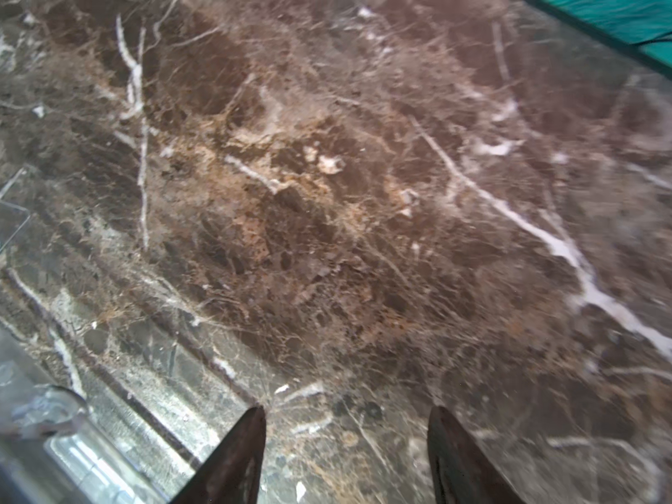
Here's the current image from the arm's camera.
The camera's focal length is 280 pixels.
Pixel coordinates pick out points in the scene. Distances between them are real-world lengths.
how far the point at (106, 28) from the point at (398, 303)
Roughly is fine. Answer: 279 millimetres
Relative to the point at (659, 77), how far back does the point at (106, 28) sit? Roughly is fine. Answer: 36 millimetres
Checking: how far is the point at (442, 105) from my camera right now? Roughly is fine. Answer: 186 millimetres
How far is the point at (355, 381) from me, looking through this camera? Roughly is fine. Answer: 158 millimetres
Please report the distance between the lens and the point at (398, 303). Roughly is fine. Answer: 164 millimetres
